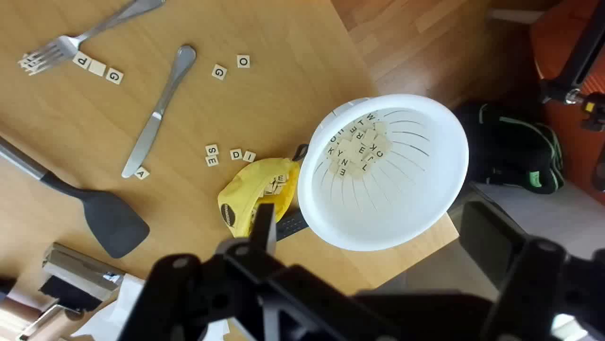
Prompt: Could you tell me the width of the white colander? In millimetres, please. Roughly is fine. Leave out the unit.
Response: 265

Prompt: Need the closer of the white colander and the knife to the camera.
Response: knife

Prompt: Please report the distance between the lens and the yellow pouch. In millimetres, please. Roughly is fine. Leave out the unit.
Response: 614

